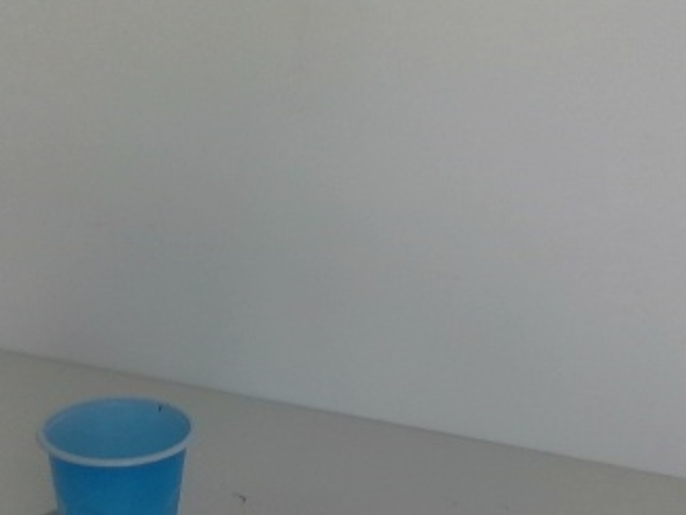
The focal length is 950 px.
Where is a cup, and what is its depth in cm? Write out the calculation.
Pixel: (113, 439)
Edges: (54, 485), (176, 500)
Span in the image = √((176 − 54)² + (500 − 485)²) = 123 px
Physical span ≈ 5.6 cm
Depth = focal length × physical span / span in the image = 950 × 5.6 / 123 = 43.3 cm
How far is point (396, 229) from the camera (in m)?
0.62
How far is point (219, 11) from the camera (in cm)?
59.4
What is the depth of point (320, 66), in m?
0.59
